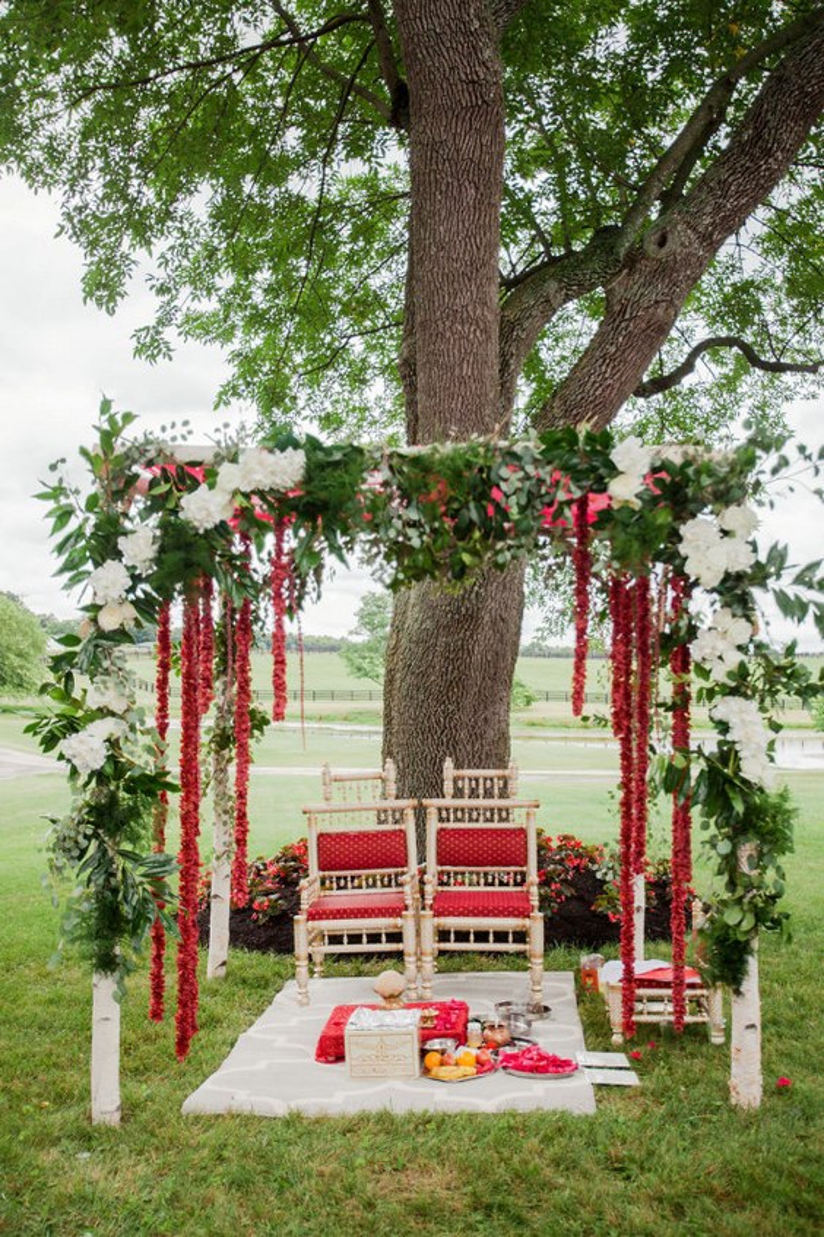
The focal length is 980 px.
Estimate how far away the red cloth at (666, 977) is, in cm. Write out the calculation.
Endpoints: (635, 976), (700, 977)
Physical size ≈ 36.1 cm
Apparent size = √((700 - 635)² + (977 - 976)²) = 65 px
Depth = focal length × physical size / apparent size = 980 × 36.1 / 65 = 544.3 cm
